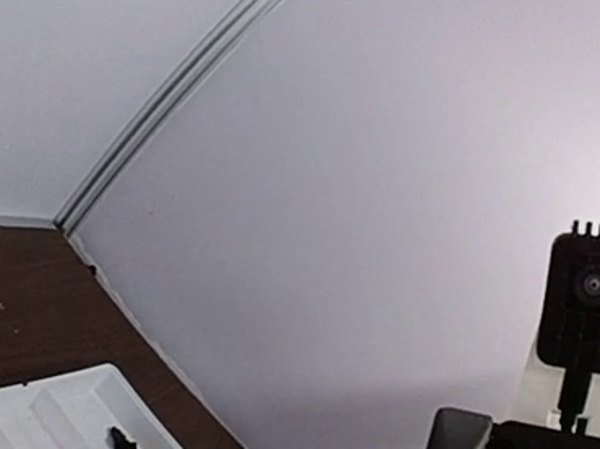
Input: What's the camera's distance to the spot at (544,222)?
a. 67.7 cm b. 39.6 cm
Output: a
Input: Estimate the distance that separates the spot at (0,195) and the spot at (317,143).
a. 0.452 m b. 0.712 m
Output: a
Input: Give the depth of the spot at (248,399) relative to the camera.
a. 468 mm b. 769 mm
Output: b
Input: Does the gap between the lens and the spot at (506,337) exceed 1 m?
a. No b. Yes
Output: a
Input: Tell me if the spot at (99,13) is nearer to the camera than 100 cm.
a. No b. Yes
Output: b
